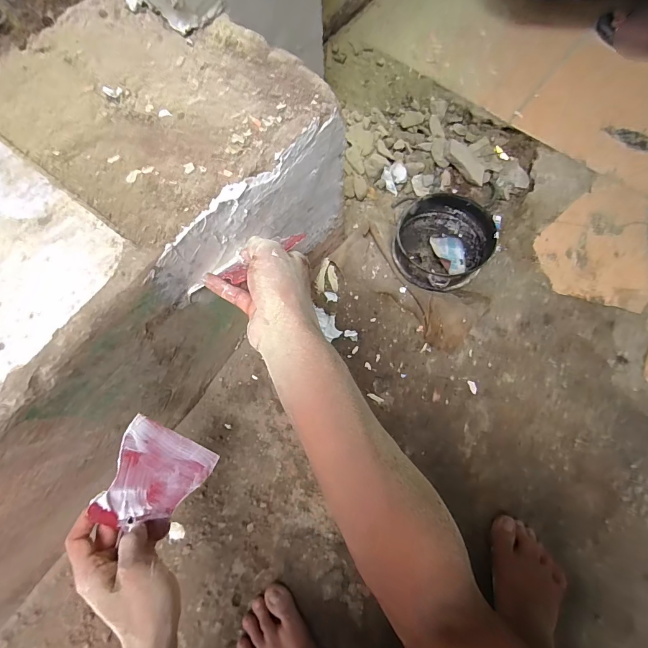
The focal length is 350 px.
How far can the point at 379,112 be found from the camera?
0.765 m

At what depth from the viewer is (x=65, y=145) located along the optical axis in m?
0.372

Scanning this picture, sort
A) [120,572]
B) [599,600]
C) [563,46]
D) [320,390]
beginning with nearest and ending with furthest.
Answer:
[320,390] → [120,572] → [599,600] → [563,46]

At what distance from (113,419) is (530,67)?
1.060 m

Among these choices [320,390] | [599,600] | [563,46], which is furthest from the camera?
[563,46]

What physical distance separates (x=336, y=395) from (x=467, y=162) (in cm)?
66.9

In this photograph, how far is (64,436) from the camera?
376 millimetres

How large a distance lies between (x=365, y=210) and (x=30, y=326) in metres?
0.584

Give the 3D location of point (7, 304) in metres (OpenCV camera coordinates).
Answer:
(-0.292, -0.018, 0.327)

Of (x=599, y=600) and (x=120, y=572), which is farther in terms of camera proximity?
(x=599, y=600)

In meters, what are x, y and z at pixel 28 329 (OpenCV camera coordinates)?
(-0.267, 0.005, 0.321)

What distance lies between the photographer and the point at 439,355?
2.014 ft

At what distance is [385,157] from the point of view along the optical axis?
730mm

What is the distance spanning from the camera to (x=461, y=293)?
66.1 centimetres

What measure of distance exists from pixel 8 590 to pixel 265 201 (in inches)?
23.94

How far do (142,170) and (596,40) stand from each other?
1.018m

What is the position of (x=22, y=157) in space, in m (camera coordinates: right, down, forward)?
(-0.310, -0.172, 0.365)

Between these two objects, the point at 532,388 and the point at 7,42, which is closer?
the point at 7,42

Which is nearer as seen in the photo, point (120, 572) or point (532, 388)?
point (120, 572)

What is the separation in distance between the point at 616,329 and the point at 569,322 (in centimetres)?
8.0

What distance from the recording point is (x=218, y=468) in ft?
1.904

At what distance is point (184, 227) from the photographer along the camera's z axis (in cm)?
34.5

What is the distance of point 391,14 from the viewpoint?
86.1 cm
